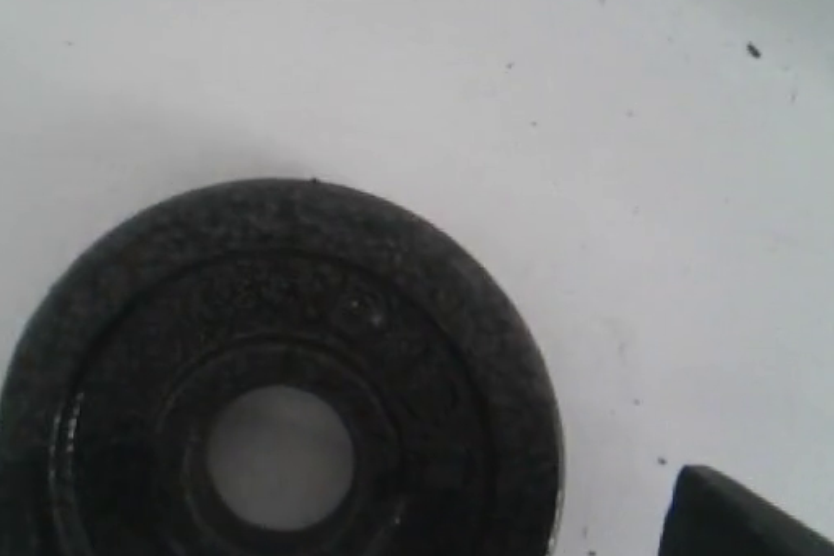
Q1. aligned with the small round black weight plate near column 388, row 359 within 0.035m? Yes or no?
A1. Yes.

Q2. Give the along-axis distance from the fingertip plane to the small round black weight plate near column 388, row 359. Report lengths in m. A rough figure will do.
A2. About 0.02m, forward only.

